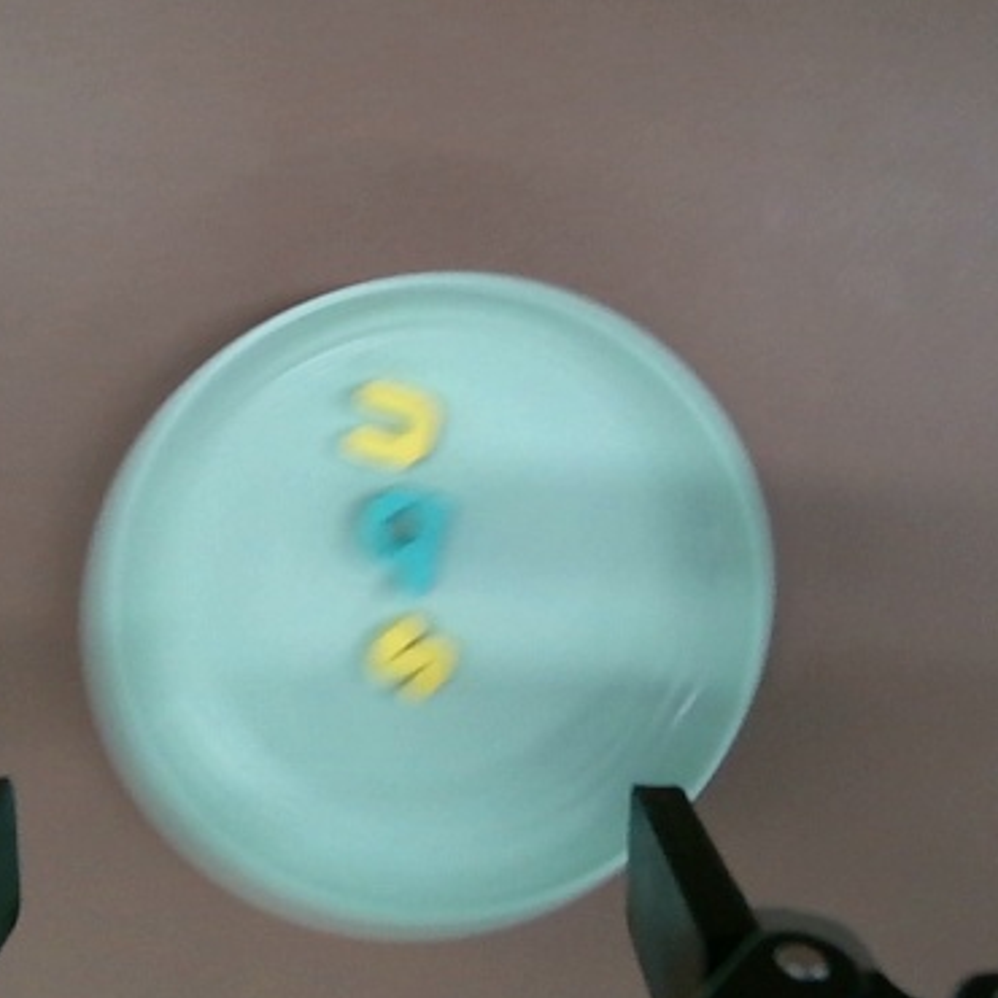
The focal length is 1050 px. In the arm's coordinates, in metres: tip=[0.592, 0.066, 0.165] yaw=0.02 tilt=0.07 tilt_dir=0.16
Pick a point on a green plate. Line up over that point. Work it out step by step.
Green plate: pixel (403, 624)
Going straight down, the gripper lands at: (322, 567)
Error right in the picture ≈ 0.025 m
Error up in the picture ≈ -0.019 m
Picture right, in the arm's axes = (cos(yaw), sin(yaw)) = (cos(0.02), sin(0.02)) = (1.000, 0.020)
Picture up, in the arm's axes = (-sin(yaw), cos(yaw)) = (-0.020, 1.000)
Move = error right · picture right + error up · picture up = 0.025 · (1.000, 0.020) + (-0.019) · (-0.020, 1.000) = (0.025, -0.018) m
Target = tip + move = (0.592, 0.066) + (0.025, -0.018) = (0.617, 0.048) m
Distance to move = √(0.025² + (-0.018)²) = 0.031 m
Lined up already (within 0.02 m)? 0.031 ≥ 0.02, so no
